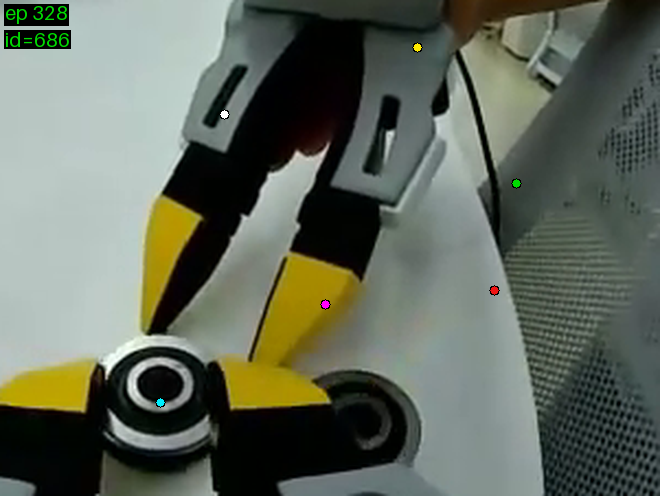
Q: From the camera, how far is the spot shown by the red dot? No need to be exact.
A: 22 centimeters
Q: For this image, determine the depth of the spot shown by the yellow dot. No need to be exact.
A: 14 centimeters
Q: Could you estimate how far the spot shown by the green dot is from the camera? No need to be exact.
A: 28 centimeters
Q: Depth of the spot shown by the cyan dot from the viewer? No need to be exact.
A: 12 centimeters
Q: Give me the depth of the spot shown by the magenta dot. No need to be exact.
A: 14 centimeters
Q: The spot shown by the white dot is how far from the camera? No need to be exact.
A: 16 centimeters
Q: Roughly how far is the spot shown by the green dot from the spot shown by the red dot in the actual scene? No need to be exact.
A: 9 centimeters
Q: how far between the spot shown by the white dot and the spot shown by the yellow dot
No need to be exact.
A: 7 centimeters
